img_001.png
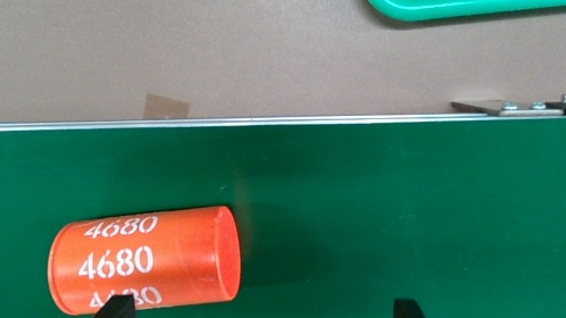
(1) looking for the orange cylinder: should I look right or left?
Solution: left
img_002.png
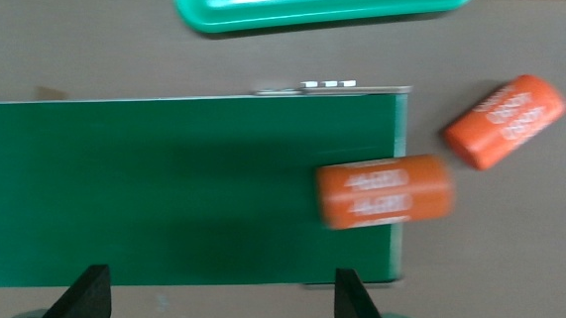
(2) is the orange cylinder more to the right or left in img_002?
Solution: right
